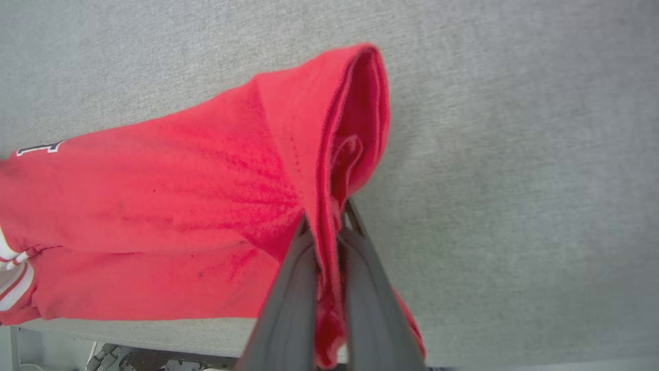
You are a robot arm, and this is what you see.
3D distance between the spot at pixel (587, 141) and the spot at pixel (548, 324): 8 cm
the spot at pixel (417, 88) to the spot at pixel (569, 27) dist: 7 cm
the spot at pixel (485, 247) depth: 12 cm
the spot at pixel (478, 326)–the spot at pixel (485, 247) distance: 4 cm
camera depth of the spot at pixel (417, 88): 12 cm
